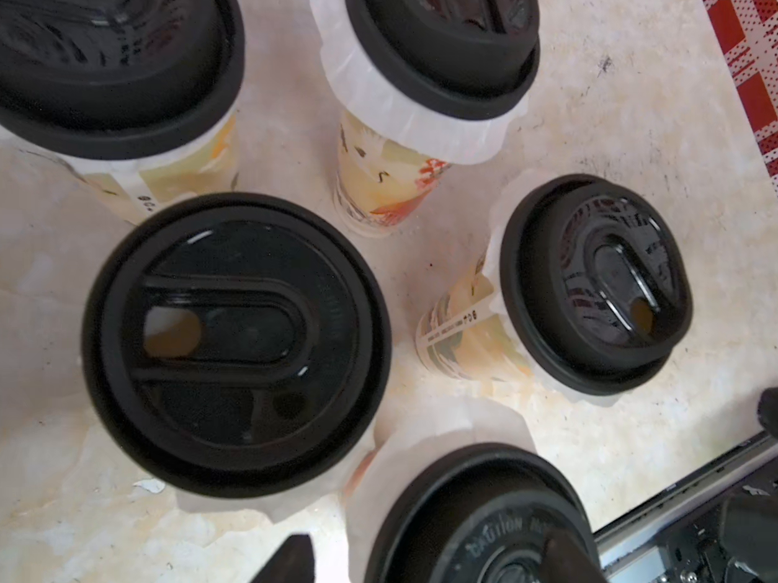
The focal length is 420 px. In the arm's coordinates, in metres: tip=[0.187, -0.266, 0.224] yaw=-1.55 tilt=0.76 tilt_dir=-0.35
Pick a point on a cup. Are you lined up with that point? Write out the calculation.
Cup: pixel (94, 53)
Going straight down, the gripper lands at: (383, 517)
Gap right in the image ≈ -0.091 m
Gap up in the image ≈ 0.126 m
Image right, in the arm's axes = (cos(yaw), sin(yaw)) = (cos(-1.55), sin(-1.55)) = (0.021, -1.000)
Image up, in the arm's axes = (-sin(yaw), cos(yaw)) = (1.000, 0.021)
Move = gap right × image right + gap up × image up = -0.091 × (0.021, -1.000) + 0.126 × (1.000, 0.021) = (0.124, 0.094) m
Target = tip + move = (0.187, -0.266) + (0.124, 0.094) = (0.311, -0.172) m
Distance to move = √(0.124² + 0.094²) = 0.156 m
Lined up (within 0.02 m)? 0.156 ≥ 0.02, so no
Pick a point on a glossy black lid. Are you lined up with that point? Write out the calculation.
Glossy black lid: pixel (595, 283)
Going straight down, the gripper lands at: (383, 517)
Gap right in the image ≈ 0.081 m
Gap up in the image ≈ 0.077 m
Image right, in the arm's axes = (cos(yaw), sin(yaw)) = (cos(-1.55), sin(-1.55)) = (0.021, -1.000)
Image up, in the arm's axes = (-sin(yaw), cos(yaw)) = (1.000, 0.021)
Move = gap right × image right + gap up × image up = 0.081 × (0.021, -1.000) + 0.077 × (1.000, 0.021) = (0.079, -0.079) m
Target = tip + move = (0.187, -0.266) + (0.079, -0.079) = (0.266, -0.345) m
Distance to move = √(0.079² + (-0.079)²) = 0.112 m
Lined up (within 0.02 m)? 0.112 ≥ 0.02, so no
